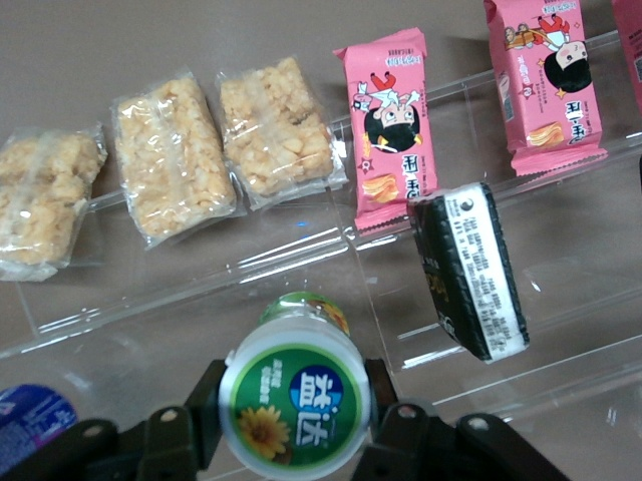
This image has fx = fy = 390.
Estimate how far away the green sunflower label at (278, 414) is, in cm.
13.0
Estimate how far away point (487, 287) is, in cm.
16.1
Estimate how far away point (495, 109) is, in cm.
29.9
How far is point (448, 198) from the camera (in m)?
0.160
